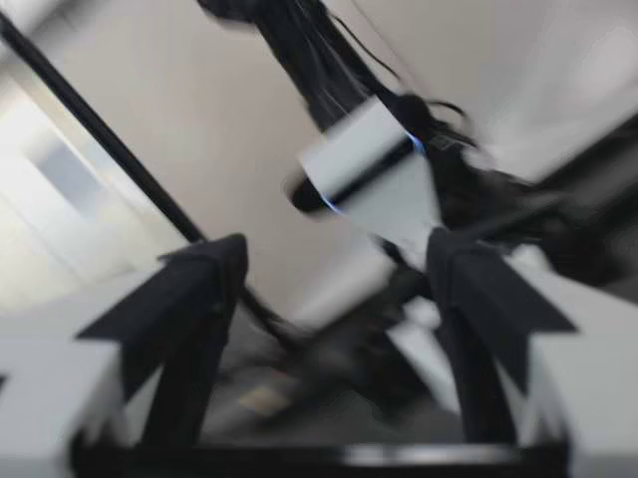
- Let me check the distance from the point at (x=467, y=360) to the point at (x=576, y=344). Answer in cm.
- Somewhere around 4.0 centimeters.
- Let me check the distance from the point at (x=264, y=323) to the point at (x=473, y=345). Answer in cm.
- Somewhere around 89.4 centimeters.
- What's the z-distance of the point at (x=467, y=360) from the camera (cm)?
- That's 10.7 centimeters.
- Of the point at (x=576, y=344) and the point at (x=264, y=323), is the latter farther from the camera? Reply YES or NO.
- YES.
